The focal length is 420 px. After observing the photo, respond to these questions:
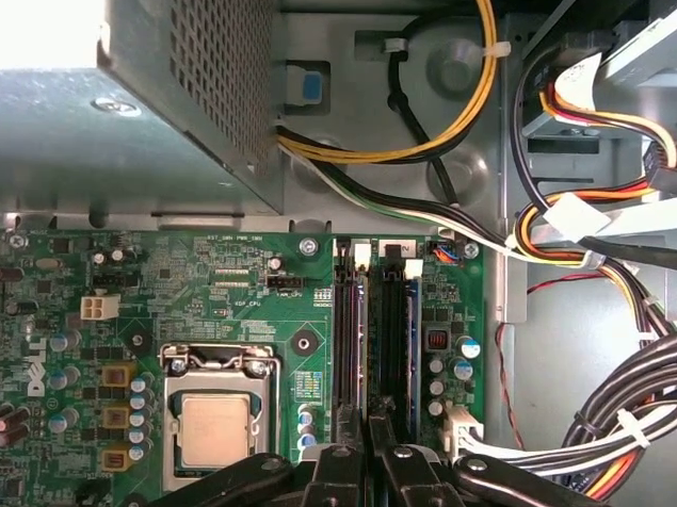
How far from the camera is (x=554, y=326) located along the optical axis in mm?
201

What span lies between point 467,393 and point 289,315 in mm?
84

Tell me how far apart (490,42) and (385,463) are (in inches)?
5.28

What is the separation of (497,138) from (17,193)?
200mm

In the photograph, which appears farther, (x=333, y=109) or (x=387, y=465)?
(x=333, y=109)

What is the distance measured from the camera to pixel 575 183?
0.195 m

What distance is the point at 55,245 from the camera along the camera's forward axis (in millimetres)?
190

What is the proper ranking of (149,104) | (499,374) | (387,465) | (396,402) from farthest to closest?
(499,374), (396,402), (387,465), (149,104)

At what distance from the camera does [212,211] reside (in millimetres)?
191

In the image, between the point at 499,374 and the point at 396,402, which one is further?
the point at 499,374

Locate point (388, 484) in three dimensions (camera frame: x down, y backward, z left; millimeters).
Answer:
(52, -95, -11)

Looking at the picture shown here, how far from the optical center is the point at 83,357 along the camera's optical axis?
0.614 feet

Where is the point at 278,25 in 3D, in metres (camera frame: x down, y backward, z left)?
(-0.100, -0.185, 0.026)

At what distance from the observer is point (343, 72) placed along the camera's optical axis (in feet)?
0.663

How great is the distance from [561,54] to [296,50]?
0.119 meters

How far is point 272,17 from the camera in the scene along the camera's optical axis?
16.7cm

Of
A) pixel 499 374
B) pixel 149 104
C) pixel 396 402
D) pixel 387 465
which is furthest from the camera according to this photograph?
pixel 499 374

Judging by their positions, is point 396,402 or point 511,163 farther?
point 511,163

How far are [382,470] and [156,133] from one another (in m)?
0.090

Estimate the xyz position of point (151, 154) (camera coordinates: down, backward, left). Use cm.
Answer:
(-2.2, -9.2, 4.1)

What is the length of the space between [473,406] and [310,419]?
0.071 metres

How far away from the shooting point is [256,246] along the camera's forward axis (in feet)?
0.626

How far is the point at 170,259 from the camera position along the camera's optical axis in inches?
7.49
